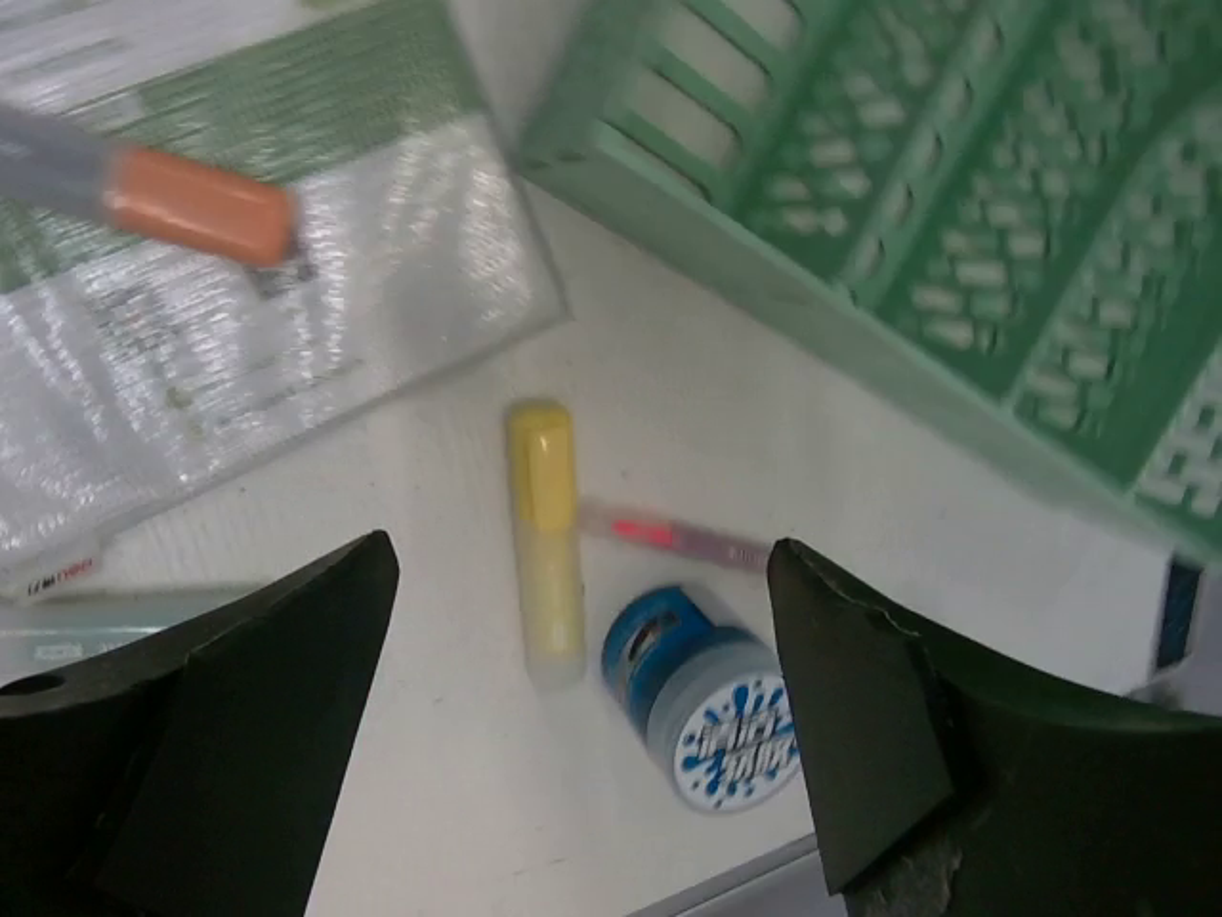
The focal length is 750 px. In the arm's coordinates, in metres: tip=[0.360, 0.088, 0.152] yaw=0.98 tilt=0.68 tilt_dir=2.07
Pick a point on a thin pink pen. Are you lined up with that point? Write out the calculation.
Thin pink pen: at (669, 539)
Going straight down, the gripper lands at: (461, 411)
Offset right in the picture ≈ 0.084 m
Offset up in the picture ≈ -0.061 m
Picture right, in the arm's axes = (cos(yaw), sin(yaw)) = (cos(0.98), sin(0.98)) = (0.557, 0.830)
Picture up, in the arm's axes = (-sin(yaw), cos(yaw)) = (-0.830, 0.557)
Move = offset right × picture right + offset up × picture up = 0.084 × (0.557, 0.830) + (-0.061) × (-0.830, 0.557) = (0.097, 0.036) m
New position = tip + move = (0.360, 0.088) + (0.097, 0.036) = (0.457, 0.124) m
Length of the move = √(0.097² + 0.036²) = 0.103 m
Lined up (within 0.02 m)? 0.103 ≥ 0.02, so no
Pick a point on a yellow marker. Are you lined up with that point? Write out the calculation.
Yellow marker: at (543, 535)
Going straight down, the gripper lands at: (461, 411)
Offset right in the picture ≈ 0.027 m
Offset up in the picture ≈ -0.047 m
Picture right, in the arm's axes = (cos(yaw), sin(yaw)) = (cos(0.98), sin(0.98)) = (0.557, 0.830)
Picture up, in the arm's axes = (-sin(yaw), cos(yaw)) = (-0.830, 0.557)
Move = offset right × picture right + offset up × picture up = 0.027 × (0.557, 0.830) + (-0.047) × (-0.830, 0.557) = (0.054, -0.004) m
New position = tip + move = (0.360, 0.088) + (0.054, -0.004) = (0.414, 0.084) m
Length of the move = √(0.054² + (-0.004)²) = 0.054 m
Lined up (within 0.02 m)? 0.054 ≥ 0.02, so no
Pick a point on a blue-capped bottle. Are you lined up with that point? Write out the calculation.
Blue-capped bottle: at (711, 723)
Going straight down, the gripper lands at: (461, 411)
Offset right in the picture ≈ 0.071 m
Offset up in the picture ≈ -0.102 m
Picture right, in the arm's axes = (cos(yaw), sin(yaw)) = (cos(0.98), sin(0.98)) = (0.557, 0.830)
Picture up, in the arm's axes = (-sin(yaw), cos(yaw)) = (-0.830, 0.557)
Move = offset right × picture right + offset up × picture up = 0.071 × (0.557, 0.830) + (-0.102) × (-0.830, 0.557) = (0.124, 0.002) m
New position = tip + move = (0.360, 0.088) + (0.124, 0.002) = (0.484, 0.090) m
Length of the move = √(0.124² + 0.002²) = 0.124 m
Lined up (within 0.02 m)? 0.124 ≥ 0.02, so no
